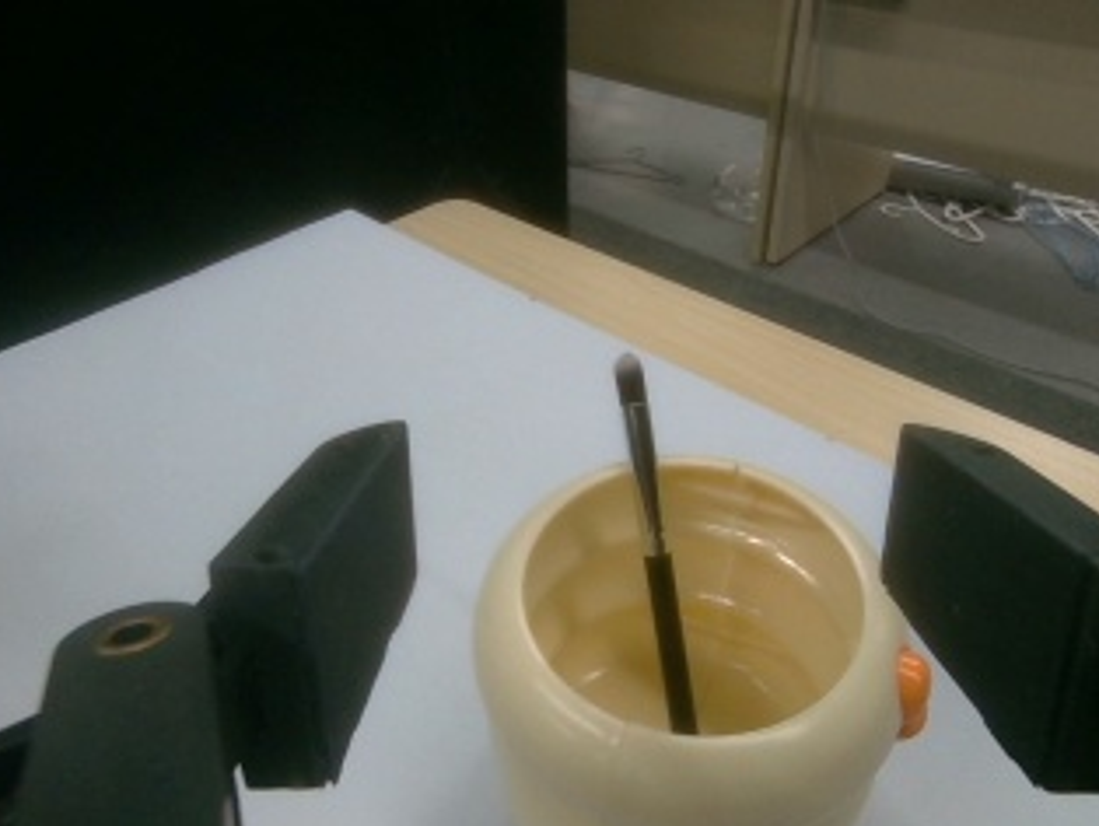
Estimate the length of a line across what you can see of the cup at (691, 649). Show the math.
True size ≈ 9.2 cm
Endpoints: (477, 649), (901, 649)
Apparent size = 901 − 477 = 424 px
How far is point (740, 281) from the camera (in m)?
1.705
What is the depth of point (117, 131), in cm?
74.1
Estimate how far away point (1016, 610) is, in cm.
7.7
